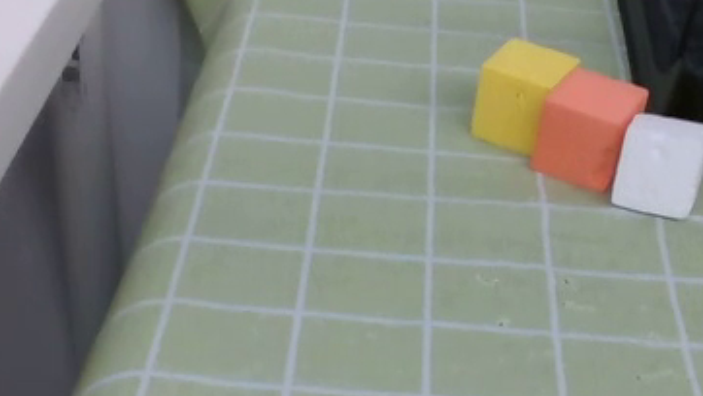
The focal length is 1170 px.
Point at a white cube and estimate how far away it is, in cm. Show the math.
Pixel: (665, 152)
Endpoints: (651, 212), (671, 119)
Size in pixels = √((671 − 651)² + (212 − 119)²) = 95 px
True size ≈ 3.9 cm
Depth = focal length × true size ÷ size in pixels = 1170 × 3.9 ÷ 95 = 48.0 cm
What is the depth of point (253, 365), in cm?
41.0
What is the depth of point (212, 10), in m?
0.75
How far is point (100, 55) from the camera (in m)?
0.78
